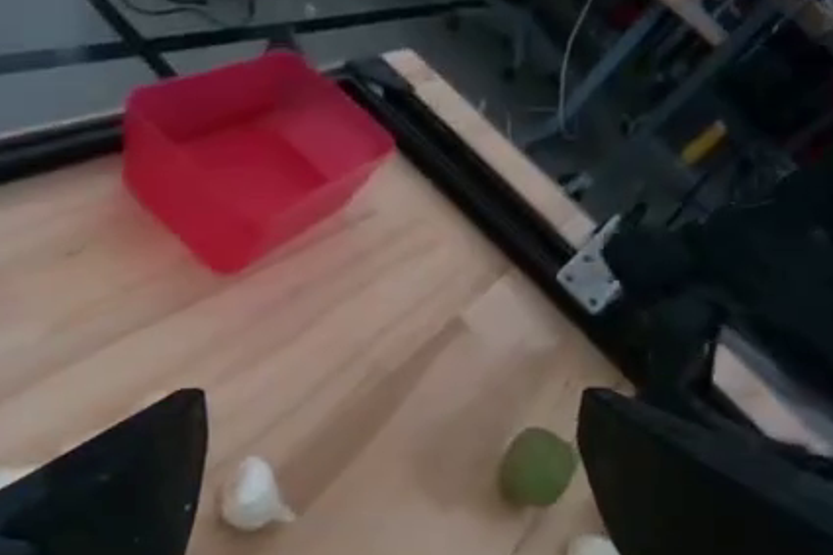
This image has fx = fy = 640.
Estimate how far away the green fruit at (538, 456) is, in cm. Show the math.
Physical span ≈ 5.0 cm
Opposite edges: (538, 428), (538, 504)
Span in pixels = 504 - 428 = 76 px
Distance from the camera = focal length * physical span / span in pixels = 640 * 5.0 / 76 = 42.1 cm
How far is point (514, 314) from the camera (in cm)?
55.9
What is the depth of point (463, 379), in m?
0.482
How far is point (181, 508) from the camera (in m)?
0.094
